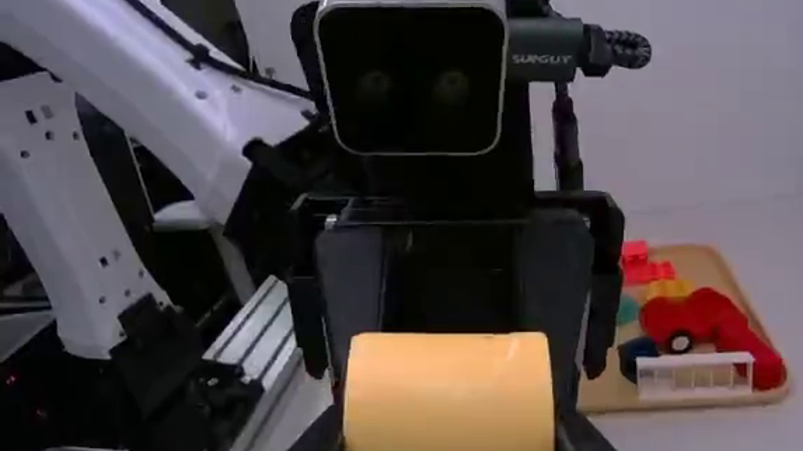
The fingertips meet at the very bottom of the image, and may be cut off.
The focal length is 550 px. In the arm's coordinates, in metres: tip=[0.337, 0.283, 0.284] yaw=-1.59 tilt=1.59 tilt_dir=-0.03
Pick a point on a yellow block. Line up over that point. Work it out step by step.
Yellow block: at (450, 412)
Spot straight below the gripper: (454, 431)
Offset right in the picture: about 0.001 m
Offset up in the picture: about -0.009 m (measured parallel to the ground, though from here the point appears above the landing spot)
Picture right, in the arm's axes = (cos(yaw), sin(yaw)) = (cos(-1.59), sin(-1.59)) = (-0.019, -1.000)
Picture up, in the arm's axes = (-sin(yaw), cos(yaw)) = (1.000, -0.019)
Move = offset right * picture right + offset up * picture up = 0.001 * (-0.019, -1.000) + (-0.009) * (1.000, -0.019) = (-0.009, -0.001) m
Goal = tip + move = (0.337, 0.283) + (-0.009, -0.001) = (0.328, 0.282) m
Length of the move = sqrt((-0.009)^2 + (-0.001)^2) = 0.009 m
Lined up to begin with (within 0.02 m)? 0.009 < 0.02, so yes
